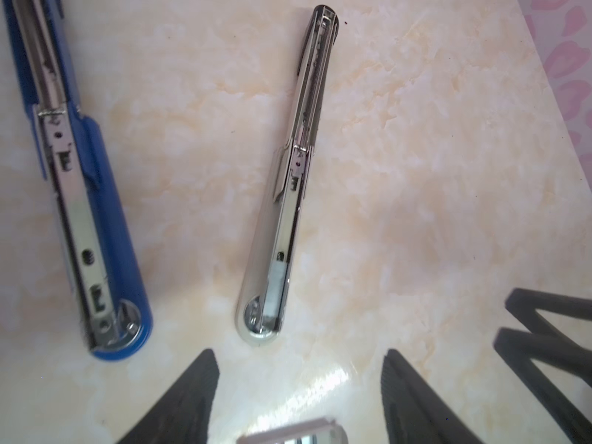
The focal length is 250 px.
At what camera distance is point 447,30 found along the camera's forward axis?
34.4cm

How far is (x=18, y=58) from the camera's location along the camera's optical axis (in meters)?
0.15

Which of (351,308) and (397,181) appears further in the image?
(397,181)

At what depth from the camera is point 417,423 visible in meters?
0.07

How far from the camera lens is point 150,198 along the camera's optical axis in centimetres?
18.3

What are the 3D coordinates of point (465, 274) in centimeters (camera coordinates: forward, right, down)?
(27.8, 19.1, 5.5)

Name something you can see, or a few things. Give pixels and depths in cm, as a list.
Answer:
- grey stapler [290, 192]: 20.2 cm

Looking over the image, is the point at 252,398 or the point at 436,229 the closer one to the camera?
the point at 252,398

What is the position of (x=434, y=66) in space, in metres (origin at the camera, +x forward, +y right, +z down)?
(0.321, 0.181, -0.190)

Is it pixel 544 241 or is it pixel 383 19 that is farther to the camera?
pixel 544 241

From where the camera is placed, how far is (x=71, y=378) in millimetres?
152

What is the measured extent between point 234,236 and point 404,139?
21.6 cm

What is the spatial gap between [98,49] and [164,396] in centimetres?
23.4

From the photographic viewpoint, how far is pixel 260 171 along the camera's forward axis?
0.22 meters

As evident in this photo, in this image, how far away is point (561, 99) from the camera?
452 mm

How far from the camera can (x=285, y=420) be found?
0.622ft

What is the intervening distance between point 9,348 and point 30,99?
136 mm

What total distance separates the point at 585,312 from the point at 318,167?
0.20 metres
